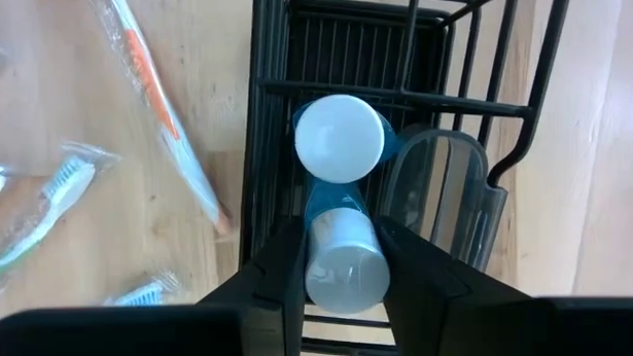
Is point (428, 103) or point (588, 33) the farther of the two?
point (588, 33)

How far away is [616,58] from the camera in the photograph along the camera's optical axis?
0.18 metres

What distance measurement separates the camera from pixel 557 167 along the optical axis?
19.0cm

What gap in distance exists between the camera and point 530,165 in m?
0.19

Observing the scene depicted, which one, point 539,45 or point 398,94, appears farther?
point 539,45

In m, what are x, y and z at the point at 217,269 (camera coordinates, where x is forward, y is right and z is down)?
(0.202, -0.060, 0.055)

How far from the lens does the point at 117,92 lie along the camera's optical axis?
6.91 inches

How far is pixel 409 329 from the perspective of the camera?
7.9 centimetres

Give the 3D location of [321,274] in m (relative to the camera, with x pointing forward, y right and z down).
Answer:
(0.083, 0.001, 0.024)

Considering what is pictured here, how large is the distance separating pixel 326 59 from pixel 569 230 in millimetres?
177

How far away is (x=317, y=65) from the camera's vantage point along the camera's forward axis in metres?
0.17

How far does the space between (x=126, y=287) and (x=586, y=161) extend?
11.15 inches

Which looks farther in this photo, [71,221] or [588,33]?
[71,221]

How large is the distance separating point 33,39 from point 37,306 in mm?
161

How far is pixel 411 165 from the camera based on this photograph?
0.11m

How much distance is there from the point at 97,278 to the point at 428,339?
0.689 ft

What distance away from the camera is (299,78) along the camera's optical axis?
172 mm

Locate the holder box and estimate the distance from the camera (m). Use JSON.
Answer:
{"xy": [347, 58], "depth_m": 0.170}
